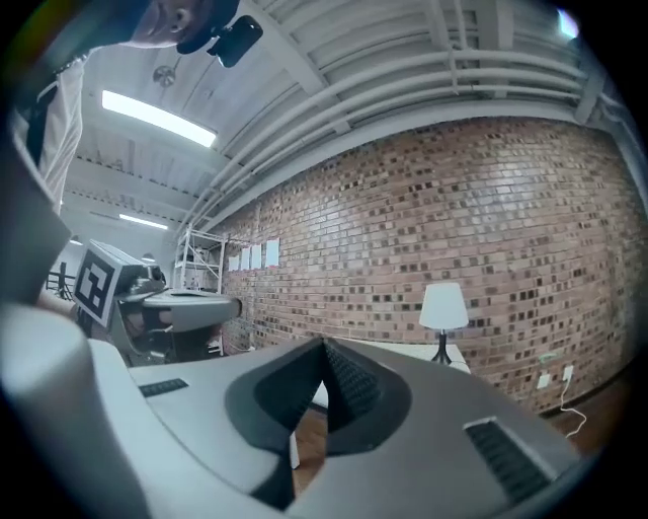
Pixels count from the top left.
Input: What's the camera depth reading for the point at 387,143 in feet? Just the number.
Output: 3.3
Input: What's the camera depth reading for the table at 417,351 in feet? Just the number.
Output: 2.2
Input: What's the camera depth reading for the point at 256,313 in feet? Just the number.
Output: 5.0
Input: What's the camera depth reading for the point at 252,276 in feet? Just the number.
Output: 5.4
